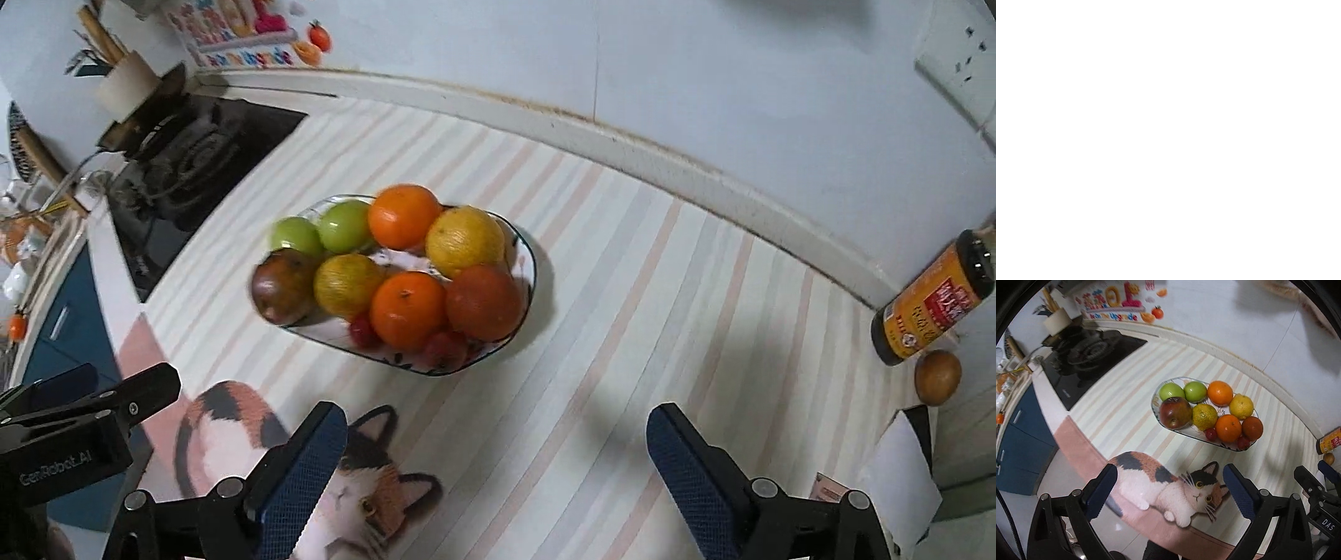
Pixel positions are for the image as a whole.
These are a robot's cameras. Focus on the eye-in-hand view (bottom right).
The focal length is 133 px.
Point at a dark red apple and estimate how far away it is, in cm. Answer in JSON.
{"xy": [1175, 412], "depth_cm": 24.1}
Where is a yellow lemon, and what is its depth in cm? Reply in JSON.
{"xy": [1242, 407], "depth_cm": 25.8}
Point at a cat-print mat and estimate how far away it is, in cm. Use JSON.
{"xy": [1168, 482], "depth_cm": 25.9}
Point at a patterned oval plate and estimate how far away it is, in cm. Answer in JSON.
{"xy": [1156, 403], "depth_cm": 30.5}
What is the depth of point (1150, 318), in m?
0.412
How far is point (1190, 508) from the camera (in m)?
0.236
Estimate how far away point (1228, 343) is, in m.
0.339
